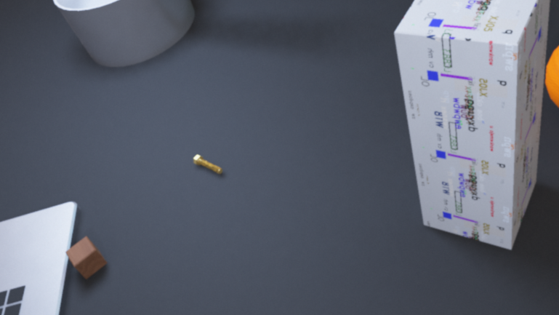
**Which has the lower depth value, the bolt at pixel (x=207, y=164) or the pot at pixel (x=132, y=14)?**
the bolt

**How far back from the lens is the block at pixel (x=86, y=257)?**
52.5 centimetres

**From this vantage point, how far off is the box at pixel (x=475, y=97)?**
34.5 centimetres

**From the camera, how far is the spot at (x=536, y=67)?**
36.4 centimetres

